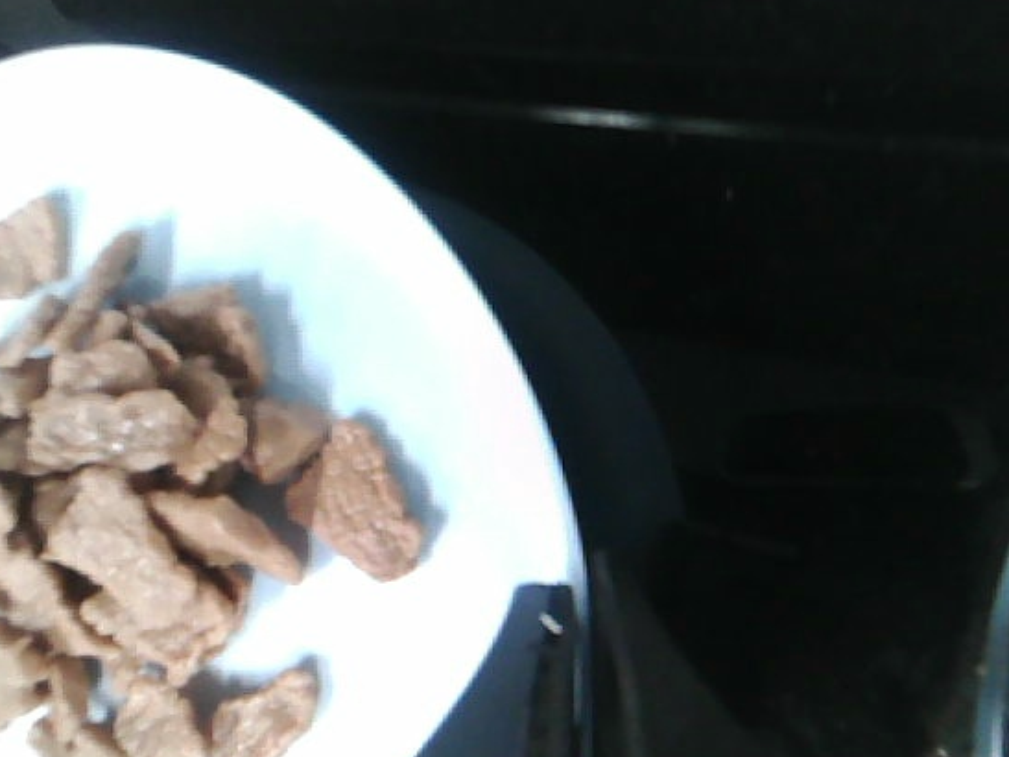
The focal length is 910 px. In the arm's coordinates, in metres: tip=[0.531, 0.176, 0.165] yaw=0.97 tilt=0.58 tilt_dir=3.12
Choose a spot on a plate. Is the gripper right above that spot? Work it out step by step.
Plate: pixel (246, 192)
Going straight down, the gripper lands at: (649, 620)
Error right in the image ~ -0.054 m
Error up in the image ~ 0.068 m
Image right, in the arm's axes = (cos(yaw), sin(yaw)) = (cos(0.97), sin(0.97)) = (0.565, 0.825)
Image up, in the arm's axes = (-sin(yaw), cos(yaw)) = (-0.825, 0.565)
Move = error right * image right + error up * image up = -0.054 * (0.565, 0.825) + 0.068 * (-0.825, 0.565) = (-0.087, -0.006) m
New position = tip + move = (0.531, 0.176) + (-0.087, -0.006) = (0.444, 0.170) m
Length of the move = sqrt((-0.087)**2 + (-0.006)**2) = 0.087 m
Lined up (within 0.02 m)? 0.087 >= 0.02, so no
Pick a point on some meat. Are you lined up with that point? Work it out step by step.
Meat: pixel (349, 497)
Going straight down, the gripper lands at: (649, 620)
Error right in the image ~ -0.039 m
Error up in the image ~ 0.020 m
Image right, in the arm's axes = (cos(yaw), sin(yaw)) = (cos(0.97), sin(0.97)) = (0.565, 0.825)
Image up, in the arm's axes = (-sin(yaw), cos(yaw)) = (-0.825, 0.565)
Move = error right * image right + error up * image up = -0.039 * (0.565, 0.825) + 0.020 * (-0.825, 0.565) = (-0.039, -0.021) m
New position = tip + move = (0.531, 0.176) + (-0.039, -0.021) = (0.492, 0.155) m
Length of the move = sqrt((-0.039)**2 + (-0.021)**2) = 0.044 m
Lined up (within 0.02 m)? 0.044 >= 0.02, so no
